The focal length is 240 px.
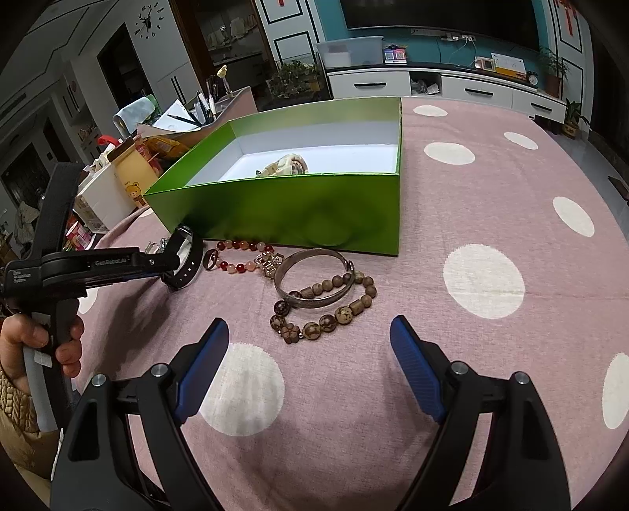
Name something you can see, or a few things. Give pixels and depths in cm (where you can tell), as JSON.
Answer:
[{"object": "metal bangle", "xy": [314, 279]}, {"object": "cloth", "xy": [491, 219], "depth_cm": 18.2}, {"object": "brown bead bracelet", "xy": [326, 319]}]

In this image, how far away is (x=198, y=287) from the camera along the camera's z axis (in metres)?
0.214

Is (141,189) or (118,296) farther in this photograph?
(141,189)

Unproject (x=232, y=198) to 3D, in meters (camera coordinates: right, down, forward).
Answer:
(-0.065, -0.047, 0.189)

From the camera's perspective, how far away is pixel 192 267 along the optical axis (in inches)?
8.52

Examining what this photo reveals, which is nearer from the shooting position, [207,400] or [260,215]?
[207,400]

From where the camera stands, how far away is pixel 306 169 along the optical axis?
267mm

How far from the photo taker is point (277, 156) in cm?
35.2

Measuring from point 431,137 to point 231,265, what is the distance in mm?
331

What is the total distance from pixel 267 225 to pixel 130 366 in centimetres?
19.5

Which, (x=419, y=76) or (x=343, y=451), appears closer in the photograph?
(x=343, y=451)

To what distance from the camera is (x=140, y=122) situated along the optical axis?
480 mm

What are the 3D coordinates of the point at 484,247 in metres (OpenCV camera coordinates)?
(0.147, -0.006, 0.166)

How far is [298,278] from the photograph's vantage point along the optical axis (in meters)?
0.194

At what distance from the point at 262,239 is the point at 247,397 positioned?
0.453ft

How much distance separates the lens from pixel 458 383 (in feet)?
0.207

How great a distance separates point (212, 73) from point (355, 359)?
3.027 m

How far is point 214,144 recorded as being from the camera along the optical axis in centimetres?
32.8
